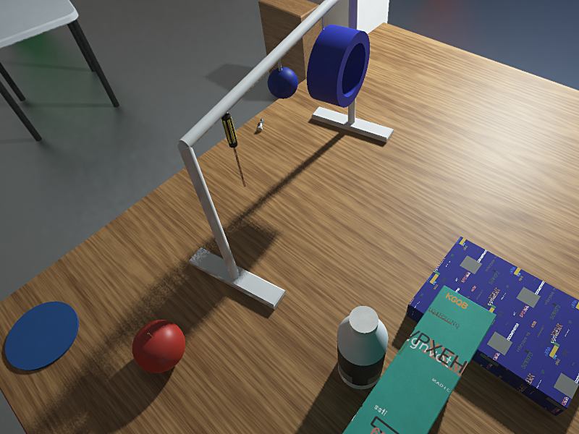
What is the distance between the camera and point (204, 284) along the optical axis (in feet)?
2.180

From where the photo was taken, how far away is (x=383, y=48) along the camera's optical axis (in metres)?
0.998

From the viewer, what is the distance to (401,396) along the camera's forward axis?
353mm

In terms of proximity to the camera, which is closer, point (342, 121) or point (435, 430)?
point (435, 430)

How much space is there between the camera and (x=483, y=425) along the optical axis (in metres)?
0.511

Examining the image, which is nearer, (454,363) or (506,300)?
(454,363)

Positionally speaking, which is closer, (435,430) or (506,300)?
(435,430)

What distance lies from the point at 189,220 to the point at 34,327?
277 millimetres

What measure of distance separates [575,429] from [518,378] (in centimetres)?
8.0

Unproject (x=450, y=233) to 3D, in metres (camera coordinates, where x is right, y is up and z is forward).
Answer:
(0.249, -0.026, 0.676)

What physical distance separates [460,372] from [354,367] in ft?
0.499

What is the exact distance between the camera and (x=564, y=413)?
0.510 meters

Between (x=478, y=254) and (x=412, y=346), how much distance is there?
11.39 inches

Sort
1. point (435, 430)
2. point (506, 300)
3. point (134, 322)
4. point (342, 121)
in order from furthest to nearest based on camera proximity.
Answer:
point (342, 121) > point (134, 322) > point (506, 300) > point (435, 430)

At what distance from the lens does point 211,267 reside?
0.667m

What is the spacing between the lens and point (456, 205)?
70.7 centimetres

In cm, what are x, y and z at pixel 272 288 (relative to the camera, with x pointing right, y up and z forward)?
(-2.5, -10.4, 63.5)

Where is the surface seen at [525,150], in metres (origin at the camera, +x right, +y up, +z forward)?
(0.414, 0.117, 0.766)

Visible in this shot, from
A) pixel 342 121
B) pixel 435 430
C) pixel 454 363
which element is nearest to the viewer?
pixel 454 363

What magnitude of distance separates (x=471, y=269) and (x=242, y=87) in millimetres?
388

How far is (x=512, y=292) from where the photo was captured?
1.880 ft

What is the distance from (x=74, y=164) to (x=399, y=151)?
5.153ft

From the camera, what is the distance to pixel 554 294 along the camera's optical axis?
0.565 m
